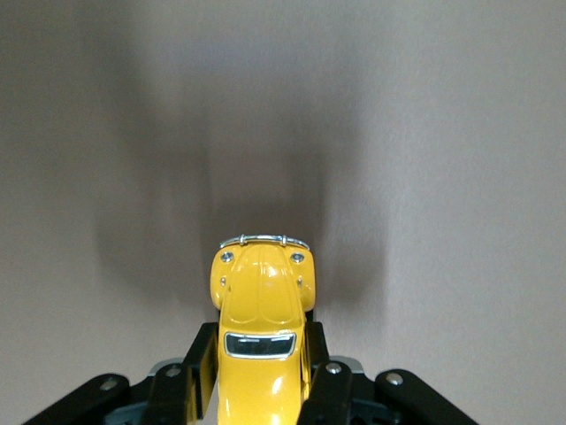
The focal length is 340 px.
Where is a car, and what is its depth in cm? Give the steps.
Pixel: (260, 342)
Edge pixels: (218, 329), (304, 329)
Span in the image = 304 - 218 = 86 px
True span ≈ 3.3 cm
Depth = focal length * true span / span in the image = 340 * 3.3 / 86 = 13.0 cm
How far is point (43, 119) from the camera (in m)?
0.160
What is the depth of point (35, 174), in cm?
16.4
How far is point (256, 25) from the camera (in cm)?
15.0
